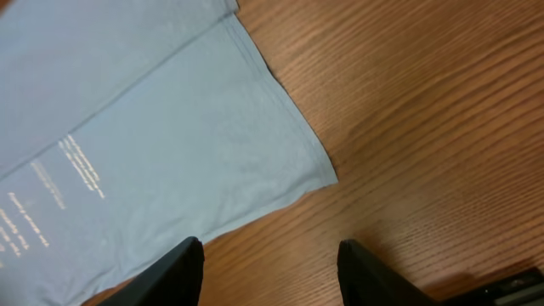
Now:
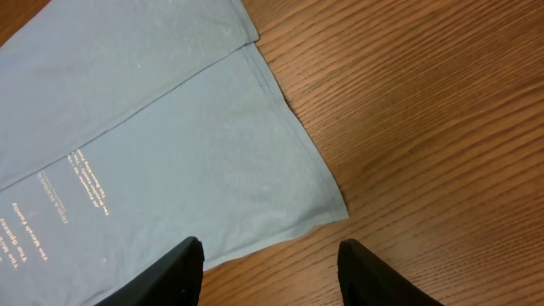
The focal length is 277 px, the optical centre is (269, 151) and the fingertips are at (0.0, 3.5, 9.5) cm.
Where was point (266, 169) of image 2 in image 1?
[255, 141]
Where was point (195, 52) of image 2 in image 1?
[176, 27]
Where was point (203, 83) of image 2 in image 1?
[187, 59]
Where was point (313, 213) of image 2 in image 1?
[303, 180]
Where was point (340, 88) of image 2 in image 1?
[323, 53]
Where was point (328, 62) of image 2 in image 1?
[309, 27]
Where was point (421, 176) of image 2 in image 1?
[407, 136]
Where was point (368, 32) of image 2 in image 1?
out of view
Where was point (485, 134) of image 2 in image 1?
[469, 89]
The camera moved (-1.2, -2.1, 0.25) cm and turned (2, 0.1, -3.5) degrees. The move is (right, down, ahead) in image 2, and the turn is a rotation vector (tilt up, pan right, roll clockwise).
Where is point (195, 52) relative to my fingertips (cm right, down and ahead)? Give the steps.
In image 1: (176, 27)
Lens distortion: small
Without the rotation = (176, 27) rotated by (-2, -0.1, 3.5) degrees = (184, 33)
Parallax in y = 33 - 52 = -19 px
Pixels from centre = 33 - 151 = -118 px
Depth = (focal length · move down - pixels from centre · move ahead) / parallax = (277 · (-2.1) - (-118) · 0.25) / (-19) = (-581.7 - (-29.5)) / (-19) = -552.2 / (-19) = 29.1 cm
Right of the camera ≈ -7.9 cm
Down from the camera ≈ -10.5 cm
Offset = (right, down, depth) - fingertips = (-7.9, -10.5, 29.1) - (0.0, 3.5, 9.5) = (-7.9, -14.0, 19.6) cm
Between the fingers? no
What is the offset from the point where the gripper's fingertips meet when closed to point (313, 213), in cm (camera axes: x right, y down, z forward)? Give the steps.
In image 1: (303, 180)
Lens distortion: small
Without the rotation = (303, 180) rotated by (-2, -0.1, 3.5) degrees = (301, 192)
Parallax in y = 192 - 213 = -21 px
Pixels from centre = 192 - 151 = 41 px
Depth = (focal length · move down - pixels from centre · move ahead) / parallax = (277 · (-2.1) - 41 · 0.25) / (-21) = (-581.7 - 10.25) / (-21) = -591.95 / (-21) = 28.2 cm
Right of the camera = (x - centre x) · depth / focal length = (313 - 269) · 28.2 / 277 = 4.5 cm
Down from the camera = (y - centre y) · depth / focal length = (213 - 151) · 28.2 / 277 = 6.3 cm
Offset = (right, down, depth) - fingertips = (4.5, 6.3, 28.2) - (0.0, 3.5, 9.5) = (4.5, 2.8, 18.7) cm
Between the fingers? no
